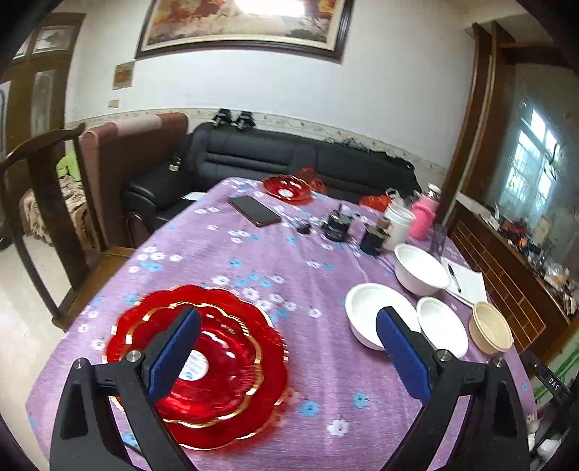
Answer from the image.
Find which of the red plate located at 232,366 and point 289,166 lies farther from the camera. Point 289,166 is further away.
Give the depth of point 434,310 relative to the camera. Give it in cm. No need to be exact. About 34 cm.
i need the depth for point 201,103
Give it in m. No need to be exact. The camera is 1.49 m from point 201,103.
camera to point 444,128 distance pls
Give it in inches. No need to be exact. Close to 56 in.
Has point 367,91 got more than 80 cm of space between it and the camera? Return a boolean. True
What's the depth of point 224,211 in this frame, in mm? It's 544 mm away.
